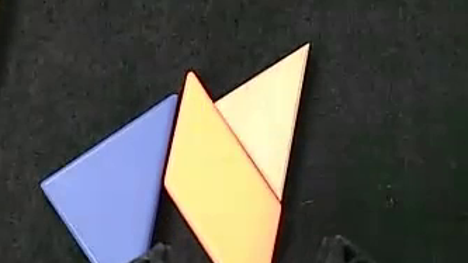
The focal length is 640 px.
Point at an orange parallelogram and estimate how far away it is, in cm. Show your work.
Pixel: (224, 190)
Endpoints: (187, 220), (261, 173)
Size in pixels = sqrt((261 - 187)**2 + (220 - 173)**2) = 88 px
True size ~ 2.5 cm
Depth = focal length * true size / size in pixels = 640 * 2.5 / 88 = 18.2 cm
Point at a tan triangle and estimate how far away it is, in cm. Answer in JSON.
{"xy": [270, 113], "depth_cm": 18.8}
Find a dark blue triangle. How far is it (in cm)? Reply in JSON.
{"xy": [114, 183], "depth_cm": 18.4}
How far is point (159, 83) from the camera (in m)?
0.197
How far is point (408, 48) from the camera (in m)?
0.201
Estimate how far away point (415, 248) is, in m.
0.192
